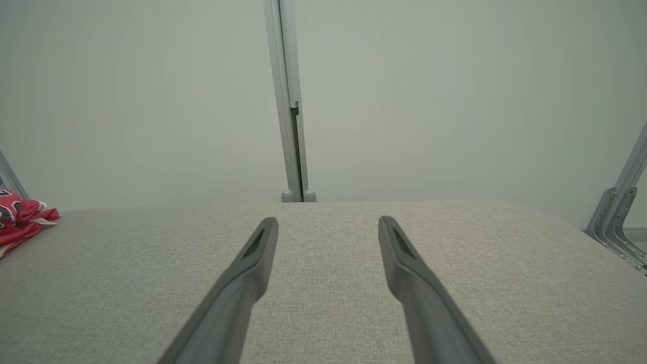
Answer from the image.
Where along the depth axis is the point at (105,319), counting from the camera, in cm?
Around 23.2 centimetres.
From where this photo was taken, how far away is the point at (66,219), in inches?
It's roughly 17.9 inches from the lens.
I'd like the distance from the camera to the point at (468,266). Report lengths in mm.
Depth: 287 millimetres.
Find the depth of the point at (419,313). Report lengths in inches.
That's 2.7 inches.
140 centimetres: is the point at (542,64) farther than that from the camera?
No
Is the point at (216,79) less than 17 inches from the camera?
No
